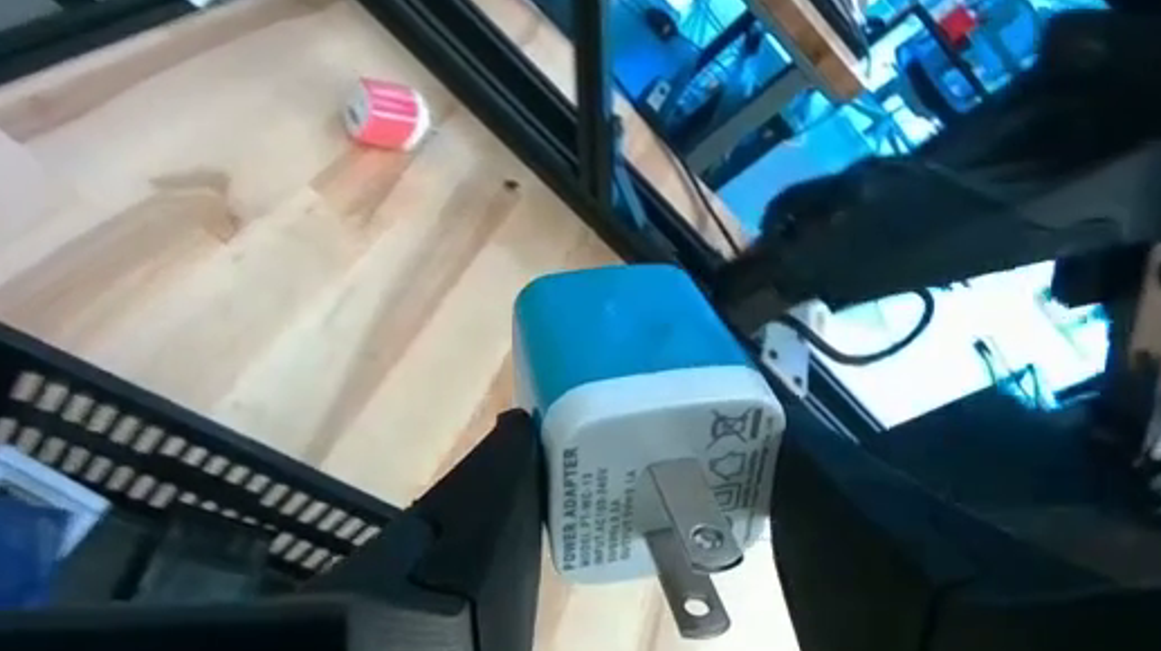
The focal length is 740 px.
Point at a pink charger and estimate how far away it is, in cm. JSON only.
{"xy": [385, 117], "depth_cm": 39.4}
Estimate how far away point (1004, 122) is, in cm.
13.6
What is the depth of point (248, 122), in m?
0.355
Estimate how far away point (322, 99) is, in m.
0.398
